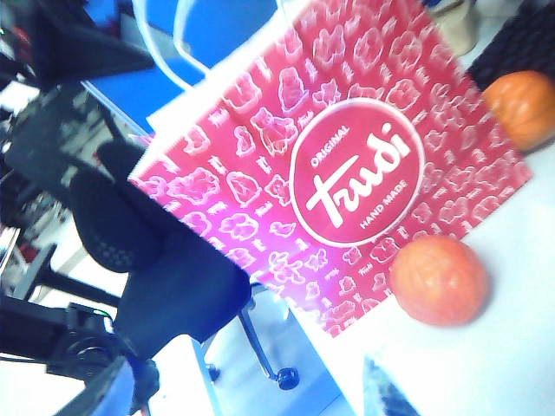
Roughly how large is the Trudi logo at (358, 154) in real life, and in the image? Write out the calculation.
True size ≈ 13.0 cm
Edge pixels: (346, 246), (366, 98)
Size in the image = √((366 − 346)² + (246 − 98)²) = 149 px
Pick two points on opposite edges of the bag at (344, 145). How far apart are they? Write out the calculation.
True size ≈ 23.7 cm
Edge pixels: (220, 250), (452, 56)
Size in the image = √((452 − 220)² + (250 − 56)²) = 302 px
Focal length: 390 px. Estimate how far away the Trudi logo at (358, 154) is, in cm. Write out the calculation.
Depth = focal length × true size ÷ size in the image = 390 × 13.0 ÷ 149 = 34.0 cm
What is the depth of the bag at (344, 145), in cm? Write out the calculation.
Depth = focal length × true size ÷ size in the image = 390 × 23.7 ÷ 302 = 30.6 cm
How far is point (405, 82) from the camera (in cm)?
30.3
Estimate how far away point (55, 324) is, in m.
0.439
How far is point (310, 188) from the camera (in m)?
0.321
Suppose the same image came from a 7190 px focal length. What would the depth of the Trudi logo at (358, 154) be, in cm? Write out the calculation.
Depth = focal length × true size ÷ size in the image = 7190 × 13.0 ÷ 149 = 627.3 cm
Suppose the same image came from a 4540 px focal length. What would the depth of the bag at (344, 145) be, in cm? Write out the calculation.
Depth = focal length × true size ÷ size in the image = 4540 × 23.7 ÷ 302 = 356.3 cm
